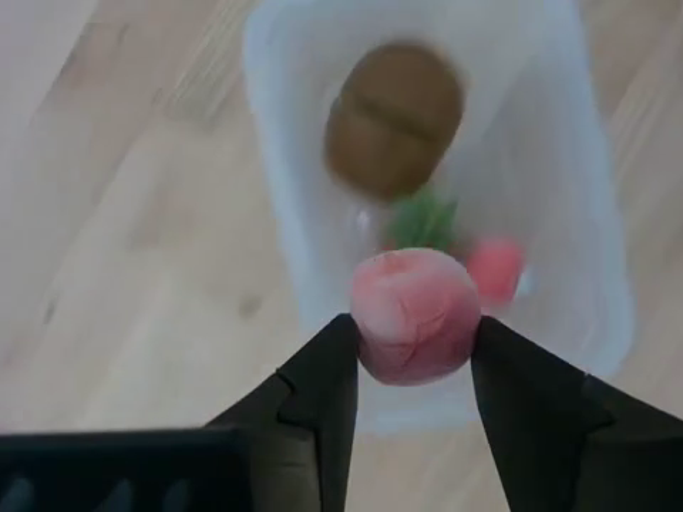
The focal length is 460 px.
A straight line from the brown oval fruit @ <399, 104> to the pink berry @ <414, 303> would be 10.1 cm long.
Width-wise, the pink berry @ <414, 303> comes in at 2.7 cm.
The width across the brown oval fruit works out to 4.6 cm.
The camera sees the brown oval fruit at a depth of 17.3 cm.
